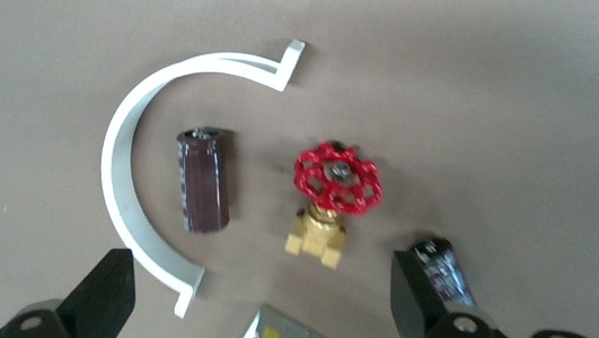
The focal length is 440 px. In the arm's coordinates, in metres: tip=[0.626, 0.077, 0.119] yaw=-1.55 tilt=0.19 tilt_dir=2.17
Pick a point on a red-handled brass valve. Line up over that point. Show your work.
Red-handled brass valve: at (337, 180)
Going straight down, the gripper lands at: (293, 194)
Offset right in the image: about 0.024 m
Offset up in the image: about 0.006 m
Image right, in the arm's axes = (cos(yaw), sin(yaw)) = (cos(-1.55), sin(-1.55)) = (0.021, -1.000)
Image up, in the arm's axes = (-sin(yaw), cos(yaw)) = (1.000, 0.021)
Move = offset right * image right + offset up * image up = 0.024 * (0.021, -1.000) + 0.006 * (1.000, 0.021) = (0.007, -0.024) m
New position = tip + move = (0.626, 0.077) + (0.007, -0.024) = (0.633, 0.053) m
Distance to move = sqrt(0.007^2 + (-0.024)^2) = 0.025 m
Lined up before the move (within 0.02 m)? 0.025 >= 0.02, so no
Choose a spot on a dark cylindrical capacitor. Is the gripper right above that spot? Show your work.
Dark cylindrical capacitor: at (202, 180)
Going straight down, the gripper lands at: (293, 194)
Offset right in the image: about -0.058 m
Offset up in the image: about 0.000 m
Image right, in the arm's axes = (cos(yaw), sin(yaw)) = (cos(-1.55), sin(-1.55)) = (0.021, -1.000)
Image up, in the arm's axes = (-sin(yaw), cos(yaw)) = (1.000, 0.021)
Move = offset right * image right + offset up * image up = -0.058 * (0.021, -1.000) + 0.000 * (1.000, 0.021) = (-0.001, 0.058) m
New position = tip + move = (0.626, 0.077) + (-0.001, 0.058) = (0.625, 0.135) m
Distance to move = sqrt((-0.001)^2 + 0.058^2) = 0.058 m
Lined up (within 0.02 m)? 0.058 >= 0.02, so no
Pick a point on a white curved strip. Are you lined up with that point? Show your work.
White curved strip: at (119, 171)
Going straight down, the gripper lands at: (293, 194)
Offset right in the image: about -0.122 m
Offset up in the image: about 0.000 m
Image right, in the arm's axes = (cos(yaw), sin(yaw)) = (cos(-1.55), sin(-1.55)) = (0.021, -1.000)
Image up, in the arm's axes = (-sin(yaw), cos(yaw)) = (1.000, 0.021)
Move = offset right * image right + offset up * image up = -0.122 * (0.021, -1.000) + 0.000 * (1.000, 0.021) = (-0.003, 0.122) m
New position = tip + move = (0.626, 0.077) + (-0.003, 0.122) = (0.623, 0.199) m
Distance to move = sqrt((-0.003)^2 + 0.122^2) = 0.122 m
Lined up (within 0.02 m)? 0.122 >= 0.02, so no
